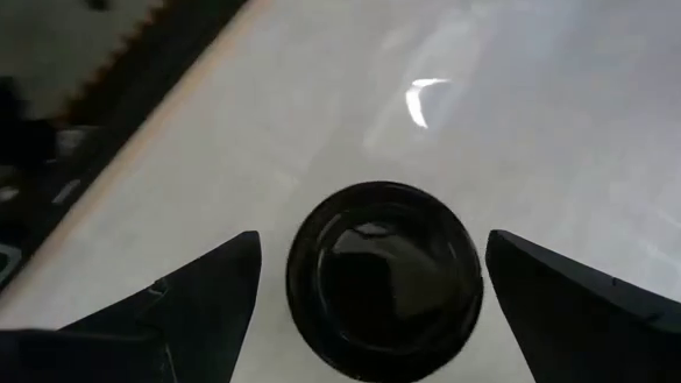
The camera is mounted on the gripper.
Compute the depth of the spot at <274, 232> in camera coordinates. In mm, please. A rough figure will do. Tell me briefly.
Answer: 191mm from the camera.
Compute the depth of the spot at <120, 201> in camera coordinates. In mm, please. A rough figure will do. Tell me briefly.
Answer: 190mm from the camera.
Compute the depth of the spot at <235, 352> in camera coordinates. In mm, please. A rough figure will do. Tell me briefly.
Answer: 87mm from the camera.
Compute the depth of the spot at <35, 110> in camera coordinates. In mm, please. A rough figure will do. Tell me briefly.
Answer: 200mm from the camera.
